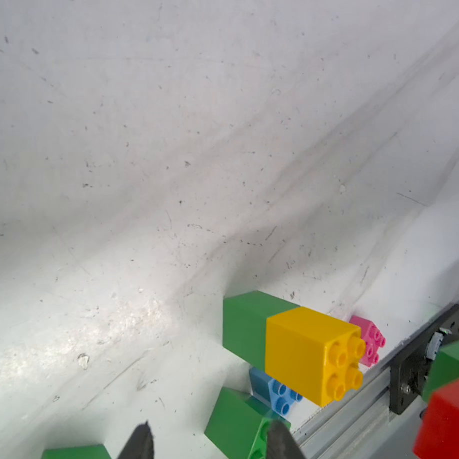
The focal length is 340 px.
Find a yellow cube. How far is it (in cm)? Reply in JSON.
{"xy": [315, 345], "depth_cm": 16.8}
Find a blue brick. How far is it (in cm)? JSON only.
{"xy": [271, 392], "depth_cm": 23.5}
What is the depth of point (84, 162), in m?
0.16
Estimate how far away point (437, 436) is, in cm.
15.2
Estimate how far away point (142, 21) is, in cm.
16.2
